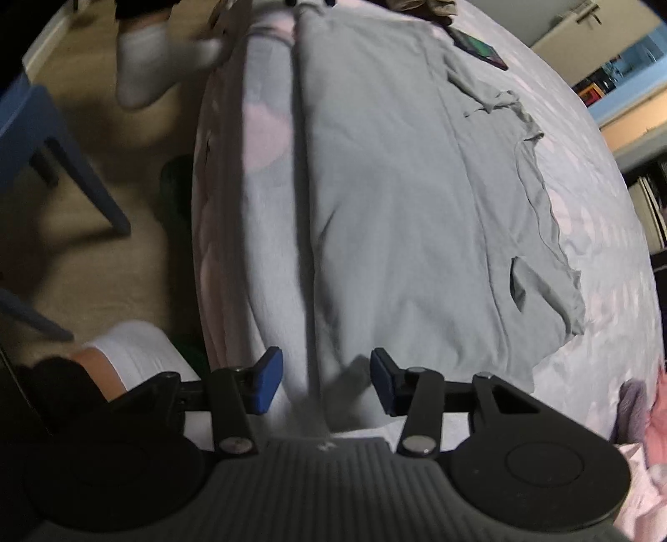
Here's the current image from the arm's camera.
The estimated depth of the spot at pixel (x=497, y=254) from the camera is 26.0 centimetres.
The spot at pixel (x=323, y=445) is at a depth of 5.5 centimetres.
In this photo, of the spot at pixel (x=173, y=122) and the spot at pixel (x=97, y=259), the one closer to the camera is the spot at pixel (x=97, y=259).
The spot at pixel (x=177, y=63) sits 39.4 centimetres from the camera.
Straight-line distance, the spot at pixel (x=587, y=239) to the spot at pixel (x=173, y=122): 103.2 centimetres.
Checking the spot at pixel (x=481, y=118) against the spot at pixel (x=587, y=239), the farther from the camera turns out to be the spot at pixel (x=587, y=239).
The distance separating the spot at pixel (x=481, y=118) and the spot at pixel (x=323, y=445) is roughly 41.1 centimetres.
